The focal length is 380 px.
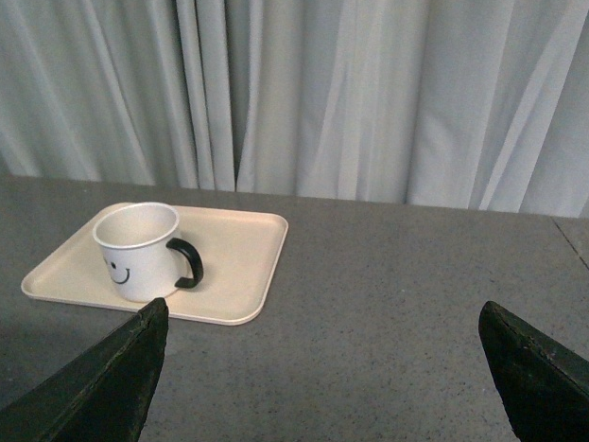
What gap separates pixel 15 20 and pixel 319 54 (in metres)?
0.480

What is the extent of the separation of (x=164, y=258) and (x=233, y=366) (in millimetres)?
139

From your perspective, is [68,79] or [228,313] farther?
[68,79]

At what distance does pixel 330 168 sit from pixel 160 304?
55.0cm

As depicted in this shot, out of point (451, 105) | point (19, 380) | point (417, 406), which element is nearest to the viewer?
point (417, 406)

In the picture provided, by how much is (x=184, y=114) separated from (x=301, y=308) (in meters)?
0.388

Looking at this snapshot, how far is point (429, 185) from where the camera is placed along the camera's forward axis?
2.003 ft

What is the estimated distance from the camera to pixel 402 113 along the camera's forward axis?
0.588 meters

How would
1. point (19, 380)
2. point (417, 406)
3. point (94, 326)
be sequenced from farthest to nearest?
1. point (94, 326)
2. point (19, 380)
3. point (417, 406)

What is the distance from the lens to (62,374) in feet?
0.228

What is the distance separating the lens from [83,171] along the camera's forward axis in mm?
737

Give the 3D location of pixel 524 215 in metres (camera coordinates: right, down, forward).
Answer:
(0.378, -0.009, 0.616)

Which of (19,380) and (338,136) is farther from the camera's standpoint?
(338,136)

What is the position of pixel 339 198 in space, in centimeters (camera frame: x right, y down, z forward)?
(7.9, -4.0, 66.2)

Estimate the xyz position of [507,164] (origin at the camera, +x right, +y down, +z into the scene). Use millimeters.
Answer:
(318, -85, 561)

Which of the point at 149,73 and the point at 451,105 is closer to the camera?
the point at 451,105

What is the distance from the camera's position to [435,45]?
19.72 inches

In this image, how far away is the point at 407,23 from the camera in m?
0.514

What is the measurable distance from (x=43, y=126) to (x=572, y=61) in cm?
85.2

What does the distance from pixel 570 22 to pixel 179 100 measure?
0.536m

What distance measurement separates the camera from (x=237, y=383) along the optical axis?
354 millimetres

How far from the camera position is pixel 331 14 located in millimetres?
484

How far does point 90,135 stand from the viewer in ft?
2.327
